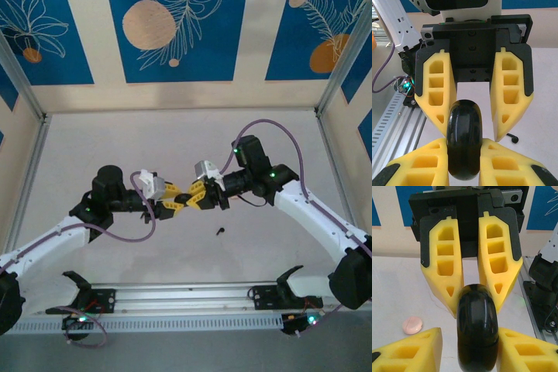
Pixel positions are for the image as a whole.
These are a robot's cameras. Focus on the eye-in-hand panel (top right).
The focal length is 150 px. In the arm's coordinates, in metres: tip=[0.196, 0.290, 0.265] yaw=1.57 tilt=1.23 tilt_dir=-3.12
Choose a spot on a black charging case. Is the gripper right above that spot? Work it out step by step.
Black charging case: at (463, 124)
Going straight down, the gripper lands at: (464, 147)
Error right in the picture ≈ 0.001 m
Error up in the picture ≈ 0.002 m
Picture right, in the arm's axes = (cos(yaw), sin(yaw)) = (cos(1.57), sin(1.57)) = (0.001, 1.000)
Picture up, in the arm's axes = (-sin(yaw), cos(yaw)) = (-1.000, 0.001)
Move = error right × picture right + error up × picture up = 0.001 × (0.001, 1.000) + 0.002 × (-1.000, 0.001) = (-0.002, 0.001) m
New position = tip + move = (0.196, 0.290) + (-0.002, 0.001) = (0.194, 0.291) m
Distance to move = √((-0.002)² + 0.001²) = 0.002 m
Lined up (within 0.02 m)? 0.002 < 0.02, so yes
